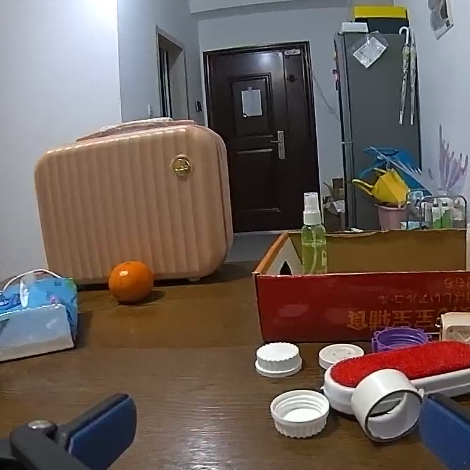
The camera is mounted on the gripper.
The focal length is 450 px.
Which horizontal direction in the frame leads the green spray bottle to the cream cube at (x=464, y=329)?

right

I'm trying to figure out the layout here. Is the white ribbed cap at (x=299, y=413) on the left or the right of the red cardboard box at (x=394, y=300) in the photo?

left

Going by the picture alone, is the white ribbed cap at (x=299, y=413) up or down from the cream cube at (x=464, y=329)? One word.

down

With respect to the camera, is the white ribbed cap at (x=299, y=413) moved farther or closer when it's brought to the green spray bottle?

farther

Considering the gripper fingers open to 30 mm, is the white ribbed cap at (x=299, y=413) narrow enough to fit between them? Answer yes or no.

no

